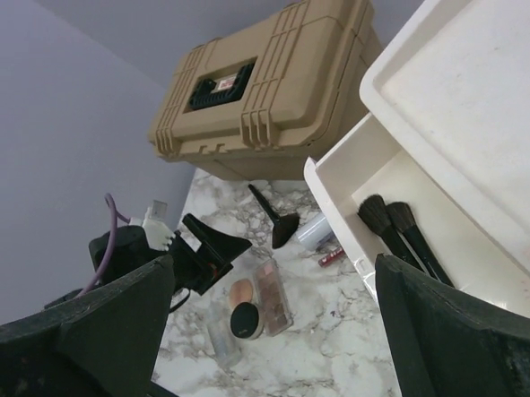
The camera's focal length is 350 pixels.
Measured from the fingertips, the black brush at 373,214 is 212mm away.
